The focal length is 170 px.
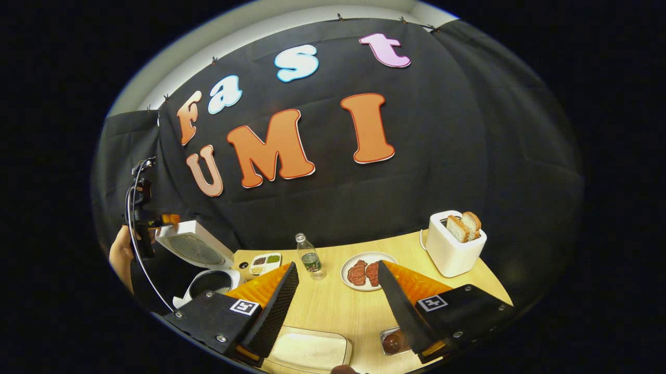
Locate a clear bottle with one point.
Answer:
[310,258]

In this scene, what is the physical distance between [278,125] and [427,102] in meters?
0.60

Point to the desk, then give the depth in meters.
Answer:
(333, 306), 0.383 meters

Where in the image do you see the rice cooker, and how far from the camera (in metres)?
[210,280], 0.360 metres

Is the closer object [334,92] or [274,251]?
[334,92]

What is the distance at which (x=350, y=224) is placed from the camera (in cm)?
71.2

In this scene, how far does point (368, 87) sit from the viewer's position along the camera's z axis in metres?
0.51

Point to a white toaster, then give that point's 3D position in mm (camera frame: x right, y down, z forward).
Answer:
[455,244], at (312, 158, 325)

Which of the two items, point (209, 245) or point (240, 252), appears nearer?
point (209, 245)

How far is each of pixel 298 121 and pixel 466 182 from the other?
0.79 meters

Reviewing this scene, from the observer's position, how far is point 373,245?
653 millimetres

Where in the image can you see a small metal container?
(393, 341)

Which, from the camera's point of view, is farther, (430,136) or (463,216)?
(430,136)

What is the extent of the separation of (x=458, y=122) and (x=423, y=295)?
0.76m

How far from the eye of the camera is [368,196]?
2.163ft

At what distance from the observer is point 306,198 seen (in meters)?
0.68

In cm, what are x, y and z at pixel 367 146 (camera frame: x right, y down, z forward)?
(12.3, -18.4, 59.2)

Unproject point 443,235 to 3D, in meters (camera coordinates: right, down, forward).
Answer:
(0.313, 0.147, 0.387)

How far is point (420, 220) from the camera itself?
68.0 centimetres

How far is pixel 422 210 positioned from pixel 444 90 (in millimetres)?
621

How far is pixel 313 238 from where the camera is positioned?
2.479 feet

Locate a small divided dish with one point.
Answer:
(265, 263)

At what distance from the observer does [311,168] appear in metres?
0.64
